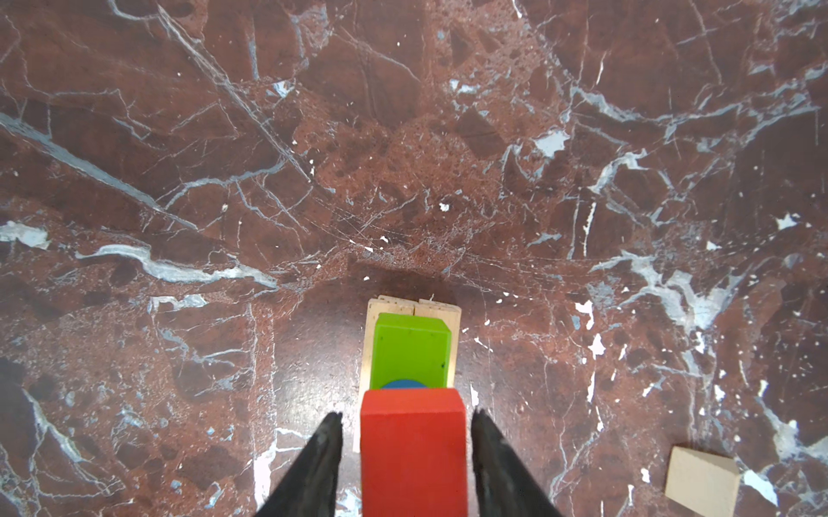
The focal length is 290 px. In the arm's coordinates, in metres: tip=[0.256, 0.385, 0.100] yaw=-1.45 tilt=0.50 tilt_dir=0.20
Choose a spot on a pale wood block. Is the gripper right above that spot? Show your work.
Pale wood block: at (703, 476)
Spot straight below the gripper: (400, 427)
Offset right in the picture ≈ 0.177 m
Offset up in the picture ≈ -0.068 m
Picture right, in the arm's axes = (cos(yaw), sin(yaw)) = (cos(-1.45), sin(-1.45)) = (0.121, -0.993)
Picture up, in the arm's axes = (-sin(yaw), cos(yaw)) = (0.993, 0.121)
Move = offset right × picture right + offset up × picture up = 0.177 × (0.121, -0.993) + (-0.068) × (0.993, 0.121) = (-0.046, -0.184) m
New position = tip + move = (0.256, 0.385) + (-0.046, -0.184) = (0.210, 0.201) m
Length of the move = √((-0.046)² + (-0.184)²) = 0.190 m
Lined up (within 0.02 m)? 0.190 ≥ 0.02, so no
